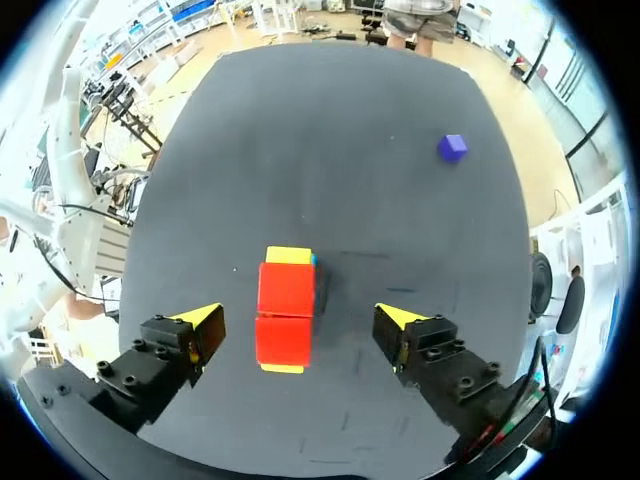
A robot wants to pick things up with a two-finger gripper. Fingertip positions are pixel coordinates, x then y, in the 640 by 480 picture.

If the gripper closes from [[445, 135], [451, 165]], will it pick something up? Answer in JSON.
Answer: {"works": true}

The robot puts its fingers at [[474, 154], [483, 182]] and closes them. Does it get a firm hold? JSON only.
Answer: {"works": false, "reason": "misses"}

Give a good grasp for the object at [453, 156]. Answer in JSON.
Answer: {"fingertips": [[429, 146], [470, 155]]}

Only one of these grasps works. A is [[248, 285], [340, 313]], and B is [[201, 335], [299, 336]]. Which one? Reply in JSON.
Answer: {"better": "A", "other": "finger_hits_object"}

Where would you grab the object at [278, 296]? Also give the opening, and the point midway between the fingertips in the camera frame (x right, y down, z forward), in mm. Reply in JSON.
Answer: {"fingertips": [[255, 308], [330, 312]], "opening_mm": 53, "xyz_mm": [-10, 54, 139]}

